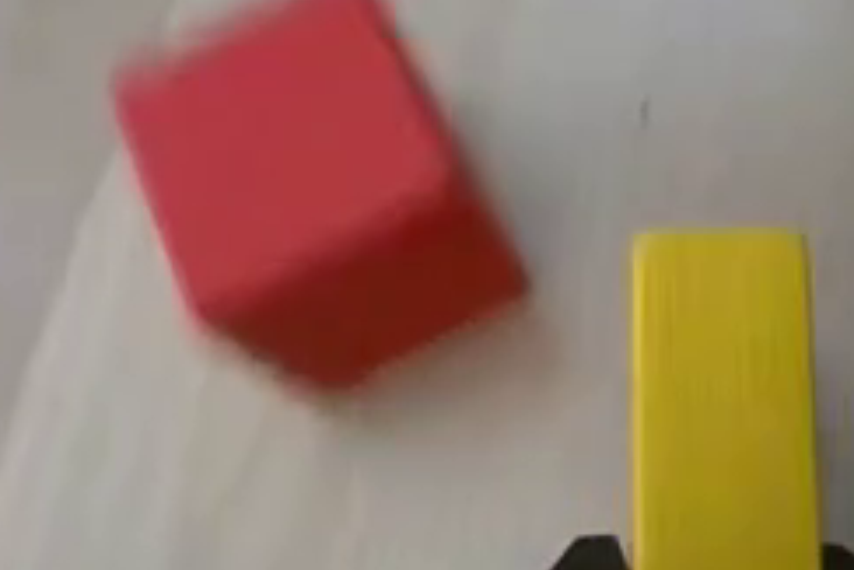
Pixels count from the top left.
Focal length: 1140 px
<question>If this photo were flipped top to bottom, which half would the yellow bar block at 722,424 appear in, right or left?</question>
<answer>right</answer>
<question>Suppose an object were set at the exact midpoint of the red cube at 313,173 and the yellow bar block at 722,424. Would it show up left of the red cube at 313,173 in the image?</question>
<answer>no</answer>
